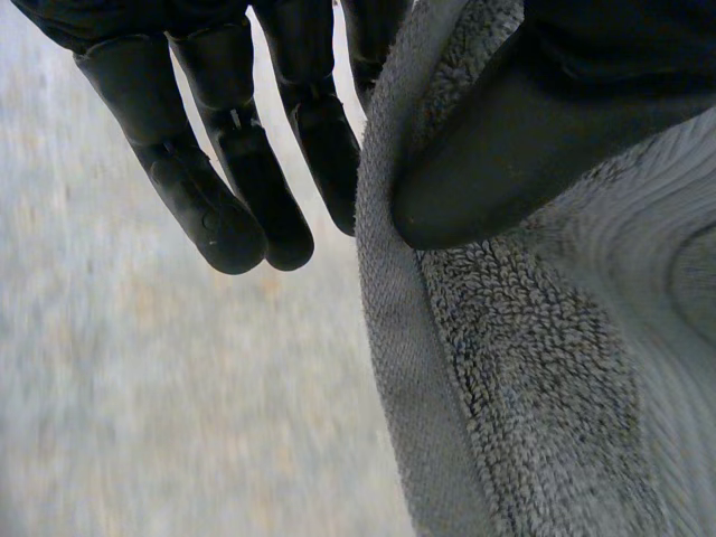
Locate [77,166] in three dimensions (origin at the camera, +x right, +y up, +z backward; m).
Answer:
(-0.333, 0.126, -0.515)

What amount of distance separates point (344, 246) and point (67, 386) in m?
0.349

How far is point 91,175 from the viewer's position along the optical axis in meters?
0.517

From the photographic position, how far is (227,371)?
51.0 cm

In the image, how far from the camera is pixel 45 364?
472mm

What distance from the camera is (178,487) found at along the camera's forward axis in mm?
476

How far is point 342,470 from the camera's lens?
514mm

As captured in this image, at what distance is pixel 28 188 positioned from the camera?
0.499 m

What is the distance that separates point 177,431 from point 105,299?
0.170m

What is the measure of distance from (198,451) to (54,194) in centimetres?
33.9

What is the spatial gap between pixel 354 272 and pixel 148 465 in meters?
0.320

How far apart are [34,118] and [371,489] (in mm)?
594

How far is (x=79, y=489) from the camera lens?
0.457 m

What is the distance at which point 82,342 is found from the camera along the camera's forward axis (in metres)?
0.483

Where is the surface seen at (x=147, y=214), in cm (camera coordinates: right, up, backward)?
(-25.4, 7.0, -52.4)

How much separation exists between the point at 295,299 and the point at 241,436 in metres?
0.170

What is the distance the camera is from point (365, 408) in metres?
0.534

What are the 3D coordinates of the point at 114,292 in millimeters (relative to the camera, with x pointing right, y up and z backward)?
(-280, -23, -500)
